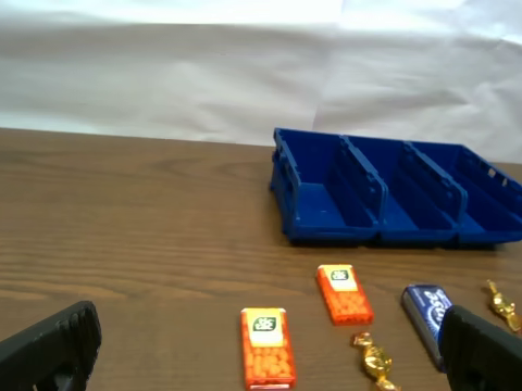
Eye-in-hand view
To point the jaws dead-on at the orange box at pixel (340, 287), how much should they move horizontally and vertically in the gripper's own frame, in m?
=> In the gripper frame, pointing the fingers straight at the orange box at pixel (340, 287) calls for a shift of 0.063 metres right and 0.155 metres down.
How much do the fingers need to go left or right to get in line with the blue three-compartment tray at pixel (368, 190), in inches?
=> For the blue three-compartment tray at pixel (368, 190): 4.0 inches right.
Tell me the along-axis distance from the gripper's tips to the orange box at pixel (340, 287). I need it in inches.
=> About 7.8 inches, forward only.
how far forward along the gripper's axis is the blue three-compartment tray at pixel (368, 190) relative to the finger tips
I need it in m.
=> About 0.301 metres along the axis.
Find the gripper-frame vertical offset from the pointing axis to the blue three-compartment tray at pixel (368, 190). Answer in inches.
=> The up/down offset of the blue three-compartment tray at pixel (368, 190) from the tool axis, in the tool frame, is 3.9 inches down.
